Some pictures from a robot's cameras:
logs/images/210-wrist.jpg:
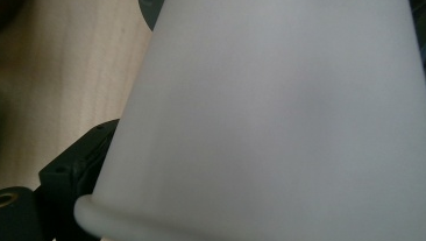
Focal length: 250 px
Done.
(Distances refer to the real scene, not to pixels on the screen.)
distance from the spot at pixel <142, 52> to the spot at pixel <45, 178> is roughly 5 inches
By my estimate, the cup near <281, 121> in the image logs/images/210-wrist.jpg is 3 inches from the camera.
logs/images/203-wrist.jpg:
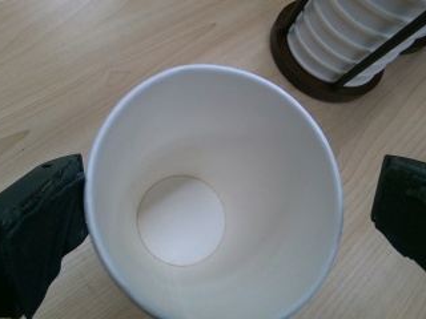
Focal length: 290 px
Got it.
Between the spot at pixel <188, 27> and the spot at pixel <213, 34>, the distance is 1 inch.
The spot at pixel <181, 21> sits 10 inches from the camera.
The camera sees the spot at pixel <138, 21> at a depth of 9 inches.
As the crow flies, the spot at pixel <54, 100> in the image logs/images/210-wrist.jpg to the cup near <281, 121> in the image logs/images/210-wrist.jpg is 6 inches.
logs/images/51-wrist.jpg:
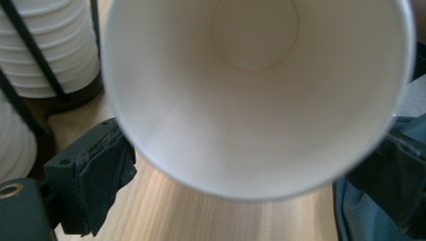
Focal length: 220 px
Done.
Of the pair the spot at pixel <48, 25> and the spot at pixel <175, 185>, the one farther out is the spot at pixel <175, 185>.
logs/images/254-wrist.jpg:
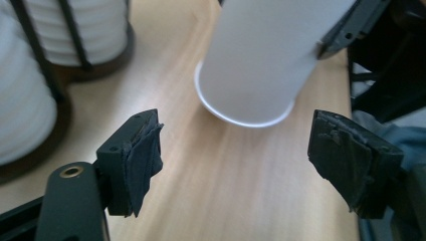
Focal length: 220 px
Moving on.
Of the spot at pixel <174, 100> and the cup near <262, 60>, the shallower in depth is the cup near <262, 60>.
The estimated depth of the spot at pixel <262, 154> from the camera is 9 inches.
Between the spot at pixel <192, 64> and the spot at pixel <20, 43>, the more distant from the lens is the spot at pixel <192, 64>.
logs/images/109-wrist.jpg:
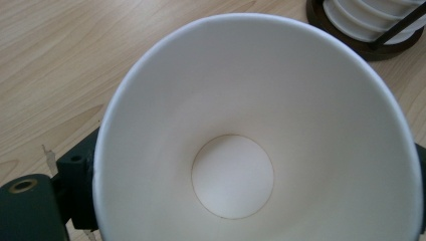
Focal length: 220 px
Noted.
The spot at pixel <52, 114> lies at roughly 7 inches from the camera.
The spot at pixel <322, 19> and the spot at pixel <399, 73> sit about 3 inches from each other.
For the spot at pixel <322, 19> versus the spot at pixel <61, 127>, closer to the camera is the spot at pixel <61, 127>.
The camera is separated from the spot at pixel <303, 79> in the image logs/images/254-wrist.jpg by 5 inches.
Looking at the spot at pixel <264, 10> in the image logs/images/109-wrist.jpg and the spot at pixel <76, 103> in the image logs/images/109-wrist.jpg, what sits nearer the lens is the spot at pixel <76, 103> in the image logs/images/109-wrist.jpg.
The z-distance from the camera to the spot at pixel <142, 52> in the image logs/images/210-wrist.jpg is 7 inches.
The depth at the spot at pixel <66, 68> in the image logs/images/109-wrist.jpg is 7 inches.
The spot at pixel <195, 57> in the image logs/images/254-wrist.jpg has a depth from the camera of 10 inches.
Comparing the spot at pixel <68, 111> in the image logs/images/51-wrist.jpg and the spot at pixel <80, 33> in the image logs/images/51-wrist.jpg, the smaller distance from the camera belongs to the spot at pixel <80, 33> in the image logs/images/51-wrist.jpg.
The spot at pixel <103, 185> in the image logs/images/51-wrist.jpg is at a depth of 3 inches.
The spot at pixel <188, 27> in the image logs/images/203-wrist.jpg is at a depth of 10 inches.
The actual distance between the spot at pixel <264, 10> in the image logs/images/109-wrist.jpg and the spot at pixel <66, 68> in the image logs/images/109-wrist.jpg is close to 8 inches.
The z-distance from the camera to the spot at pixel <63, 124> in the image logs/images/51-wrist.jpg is 8 inches.
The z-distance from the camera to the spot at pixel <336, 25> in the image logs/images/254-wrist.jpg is 4 inches.
